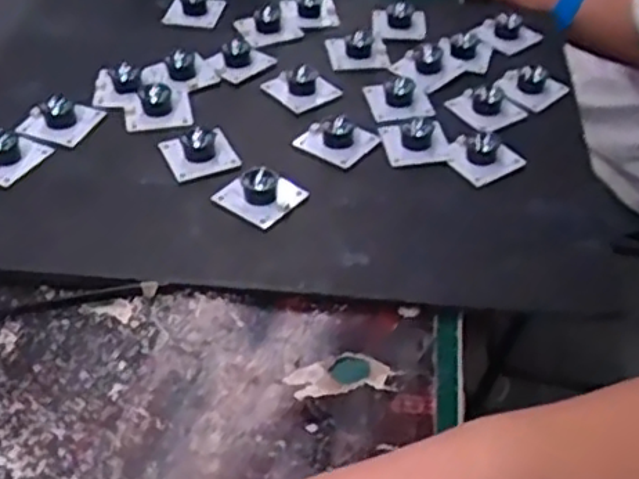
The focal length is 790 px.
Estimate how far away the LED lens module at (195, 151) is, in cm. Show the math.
Opposite edges: (168, 167), (228, 142)
Real size ~ 4.2 cm
Size in pixels = sqrt((228 - 168)**2 + (167 - 142)**2) = 65 px
Distance from the camera = focal length * real size / size in pixels = 790 * 4.2 / 65 = 51.0 cm
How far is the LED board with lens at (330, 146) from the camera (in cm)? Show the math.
Opposite edges: (291, 144), (380, 140)
Real size ~ 5.9 cm
Size in pixels = sqrt((380 - 291)**2 + (144 - 140)**2) = 89 px
Distance from the camera = focal length * real size / size in pixels = 790 * 5.9 / 89 = 52.4 cm
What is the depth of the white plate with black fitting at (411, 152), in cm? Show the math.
Opposite edges: (382, 143), (449, 143)
Real size ~ 4.5 cm
Size in pixels = 449 - 382 = 67 px
Distance from the camera = focal length * real size / size in pixels = 790 * 4.5 / 67 = 53.1 cm
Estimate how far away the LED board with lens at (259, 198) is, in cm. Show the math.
Opposite edges: (211, 199), (308, 193)
Real size ~ 5.9 cm
Size in pixels = sqrt((308 - 211)**2 + (199 - 193)**2) = 97 px
Distance from the camera = focal length * real size / size in pixels = 790 * 5.9 / 97 = 48.1 cm
